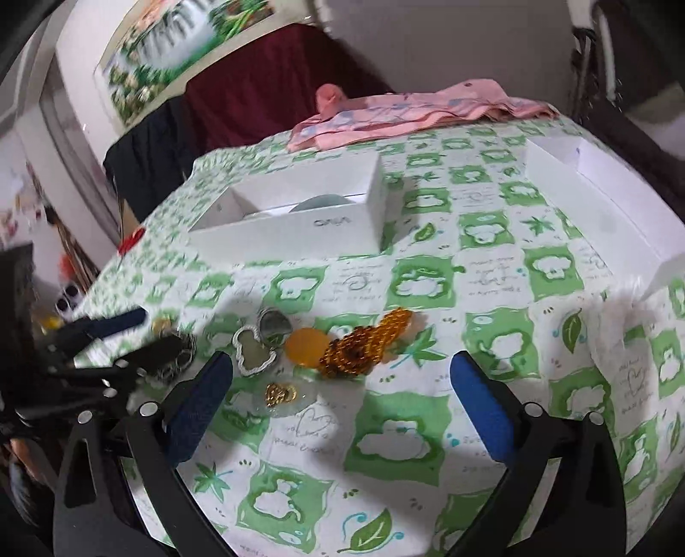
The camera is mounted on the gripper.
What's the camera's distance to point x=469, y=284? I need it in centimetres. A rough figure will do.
About 15 cm from the camera.

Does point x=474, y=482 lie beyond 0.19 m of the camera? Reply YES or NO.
NO

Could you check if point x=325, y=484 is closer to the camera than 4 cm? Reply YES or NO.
NO

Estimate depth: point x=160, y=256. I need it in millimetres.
It's about 324 mm away.

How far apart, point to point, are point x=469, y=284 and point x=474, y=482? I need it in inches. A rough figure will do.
My estimate is 4 in.

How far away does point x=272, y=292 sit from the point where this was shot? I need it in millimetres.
Depth: 197 mm.

